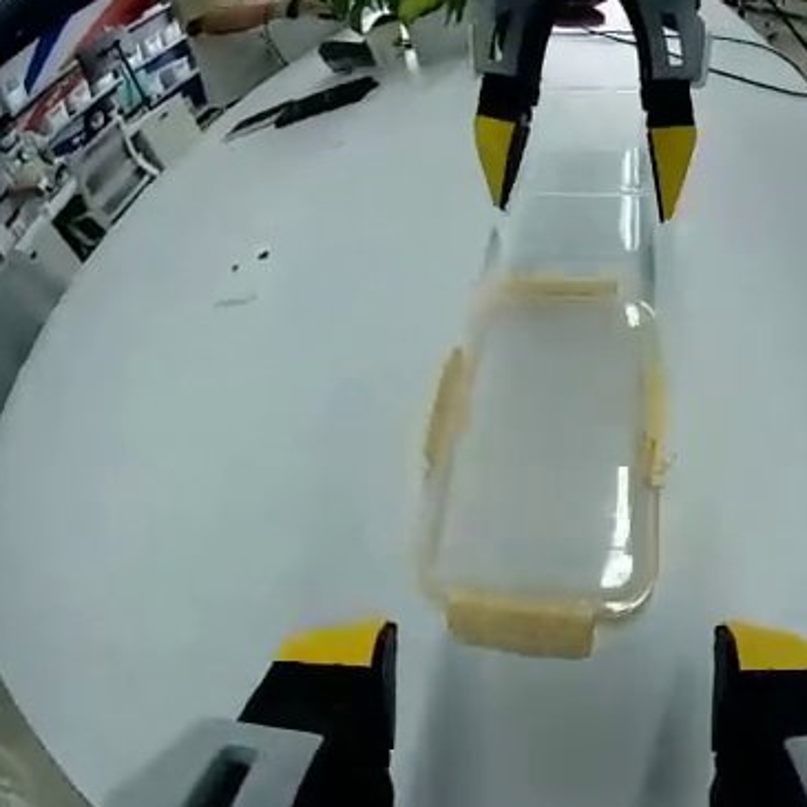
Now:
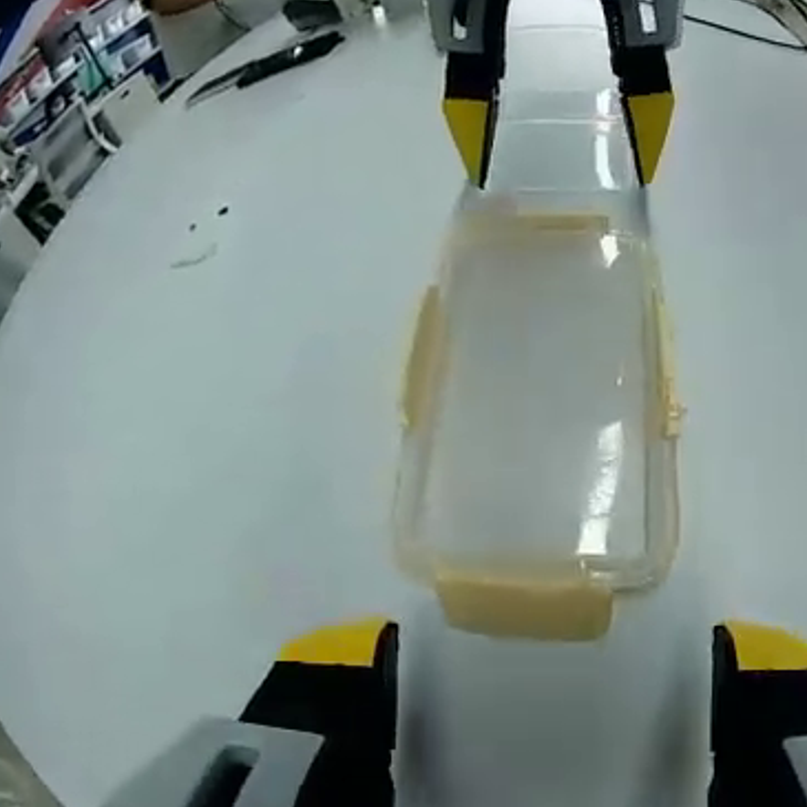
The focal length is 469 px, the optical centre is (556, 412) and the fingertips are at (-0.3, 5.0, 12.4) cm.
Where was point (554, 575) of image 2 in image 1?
[550, 602]
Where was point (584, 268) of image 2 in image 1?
[596, 330]
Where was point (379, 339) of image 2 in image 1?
[407, 390]
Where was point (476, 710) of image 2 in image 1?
[484, 718]
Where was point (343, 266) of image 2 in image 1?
[377, 319]
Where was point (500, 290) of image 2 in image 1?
[519, 351]
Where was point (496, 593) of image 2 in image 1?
[497, 616]
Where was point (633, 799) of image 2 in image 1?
[637, 804]
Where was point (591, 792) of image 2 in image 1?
[596, 799]
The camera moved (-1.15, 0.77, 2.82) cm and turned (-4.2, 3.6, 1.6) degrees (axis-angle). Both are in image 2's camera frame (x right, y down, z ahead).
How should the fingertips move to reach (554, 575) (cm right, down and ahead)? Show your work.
Match in image 1: (550, 602)
Lens distortion: small
With the camera's turn undone = (550, 602) rotated by (4.2, -3.6, -1.6) degrees = (526, 564)
Disparity in x = 526 - 554 = -28 px
Pixels from centre = 526 - 556 = -30 px
Depth = (focal length × move right - pixels from centre × move ahead) / disparity = (469 × (-1.15) - (-30) × 2.82) / (-28) = (-539.35 - (-84.6)) / (-28) = -454.75 / (-28) = 16.2 cm
Right of the camera ≈ -0.1 cm
Down from the camera ≈ 5.9 cm
From the fingertips = (right, down, depth) - fingertips = (-0.1, 5.9, 16.2) - (-0.3, 5.0, 12.4) = (0.2, 0.9, 3.8) cm
Between the fingers? no
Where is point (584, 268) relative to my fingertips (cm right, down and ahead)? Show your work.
Match in image 1: (596, 330)
Lens distortion: too large to triangulate
Estimated depth ≈ 23.1 cm
Right of the camera ≈ 1.4 cm
Down from the camera ≈ -7.4 cm
From the fingertips = (right, down, depth) - fingertips = (1.4, -7.4, 23.1) - (-0.3, 5.0, 12.4) = (1.7, -12.4, 10.7) cm
Between the fingers? no
